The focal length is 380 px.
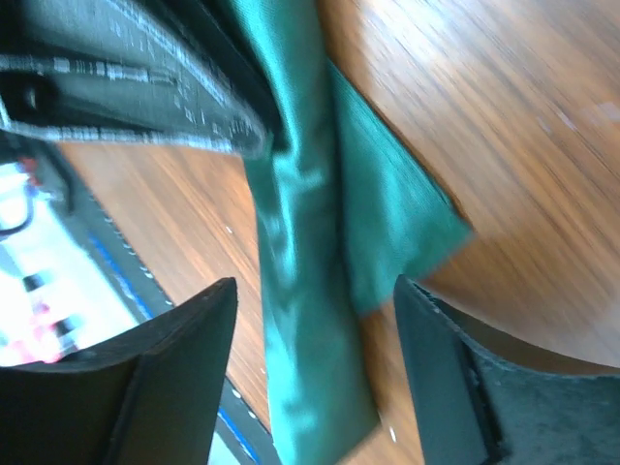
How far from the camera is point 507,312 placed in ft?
0.444

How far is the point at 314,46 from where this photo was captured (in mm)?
125

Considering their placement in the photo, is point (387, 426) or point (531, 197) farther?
point (387, 426)

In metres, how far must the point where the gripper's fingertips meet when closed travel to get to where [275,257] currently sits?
0.019

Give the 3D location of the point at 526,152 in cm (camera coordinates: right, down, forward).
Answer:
(6.0, -2.5, 10.9)

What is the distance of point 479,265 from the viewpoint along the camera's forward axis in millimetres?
134

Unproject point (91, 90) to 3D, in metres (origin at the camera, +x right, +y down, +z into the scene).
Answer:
(-0.072, -0.047, 0.120)

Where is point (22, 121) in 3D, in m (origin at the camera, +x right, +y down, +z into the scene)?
(-0.091, -0.036, 0.116)

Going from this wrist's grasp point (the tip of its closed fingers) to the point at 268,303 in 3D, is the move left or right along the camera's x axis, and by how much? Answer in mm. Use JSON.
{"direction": "left", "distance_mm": 20}

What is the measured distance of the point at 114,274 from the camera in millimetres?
400

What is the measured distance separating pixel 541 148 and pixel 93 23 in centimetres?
12.9

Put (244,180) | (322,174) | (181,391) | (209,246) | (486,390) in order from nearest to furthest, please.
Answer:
(486,390) < (181,391) < (322,174) < (244,180) < (209,246)

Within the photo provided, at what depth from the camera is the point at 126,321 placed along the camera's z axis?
17.76 inches

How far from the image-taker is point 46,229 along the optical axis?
51.0cm

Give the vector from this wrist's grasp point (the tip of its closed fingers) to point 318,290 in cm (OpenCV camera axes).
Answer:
(0.2, 0.3, 0.7)

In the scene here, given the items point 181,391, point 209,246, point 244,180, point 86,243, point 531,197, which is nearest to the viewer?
point 181,391

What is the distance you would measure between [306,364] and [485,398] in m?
0.104

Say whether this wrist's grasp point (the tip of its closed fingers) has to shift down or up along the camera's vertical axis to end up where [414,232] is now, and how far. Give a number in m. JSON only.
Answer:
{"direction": "up", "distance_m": 0.020}

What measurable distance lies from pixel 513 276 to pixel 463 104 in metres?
0.059

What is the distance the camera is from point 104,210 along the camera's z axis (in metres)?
0.352

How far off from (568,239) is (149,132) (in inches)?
5.39

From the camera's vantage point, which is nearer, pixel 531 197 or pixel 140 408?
pixel 140 408

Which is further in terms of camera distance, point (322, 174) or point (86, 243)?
point (86, 243)

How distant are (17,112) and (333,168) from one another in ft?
0.337

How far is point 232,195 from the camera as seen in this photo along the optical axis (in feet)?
0.691

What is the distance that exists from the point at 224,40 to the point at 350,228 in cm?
8.3

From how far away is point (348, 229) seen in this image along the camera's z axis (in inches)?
6.28
